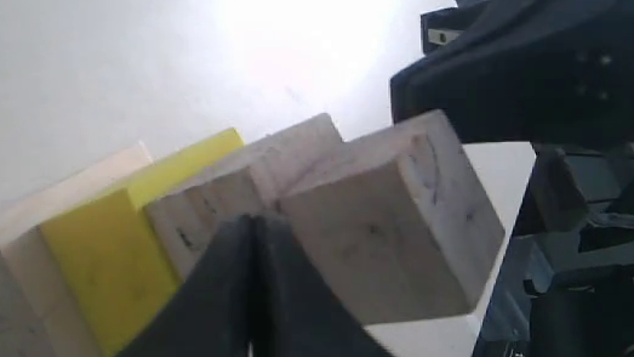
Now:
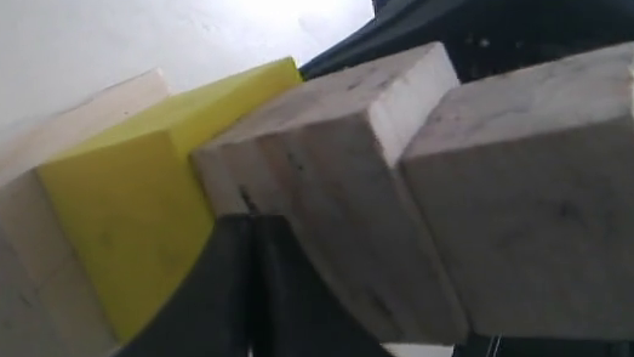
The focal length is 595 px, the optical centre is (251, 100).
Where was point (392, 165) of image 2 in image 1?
[268, 205]
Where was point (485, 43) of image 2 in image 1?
moved
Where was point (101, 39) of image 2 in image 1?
[103, 117]
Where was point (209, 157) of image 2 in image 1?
[156, 207]
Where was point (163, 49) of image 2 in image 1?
[158, 122]
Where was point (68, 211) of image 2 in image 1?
[63, 258]
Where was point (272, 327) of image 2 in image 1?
on the gripper
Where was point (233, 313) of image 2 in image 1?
on the gripper
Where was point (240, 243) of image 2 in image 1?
on the gripper
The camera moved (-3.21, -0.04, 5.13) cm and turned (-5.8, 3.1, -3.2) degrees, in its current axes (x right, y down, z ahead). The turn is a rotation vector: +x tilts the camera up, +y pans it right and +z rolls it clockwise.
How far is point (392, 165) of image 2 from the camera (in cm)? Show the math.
Match in image 1: (268, 205)
Lens distortion: small
Corrected for the turn = (268, 205) rotated by (5.8, -3.1, 3.2) degrees = (232, 144)
Shift in x = 232 - 392 = -160 px
Pixels from centre = 232 - 251 = -19 px
Depth = (focal length * move right - pixels from centre * move ahead) / shift = (595 * (-3.21) - (-19) * 5.13) / (-160) = (-1909.95 - (-97.47)) / (-160) = -1812.48 / (-160) = 11.3 cm
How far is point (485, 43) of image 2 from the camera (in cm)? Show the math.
Match in image 1: it moved, so can't triangulate
Estimated depth: about 22.8 cm
